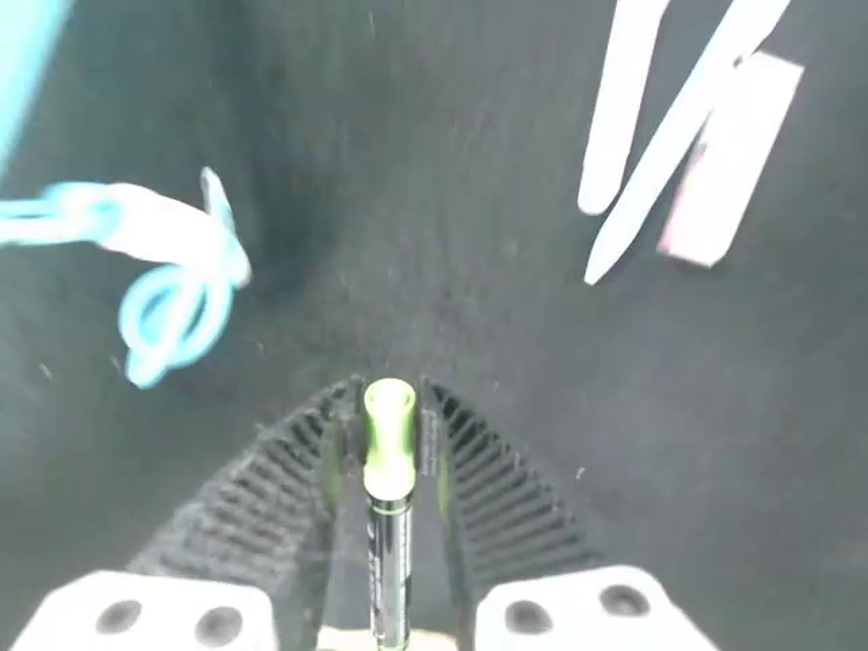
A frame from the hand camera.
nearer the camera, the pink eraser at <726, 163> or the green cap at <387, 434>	the green cap
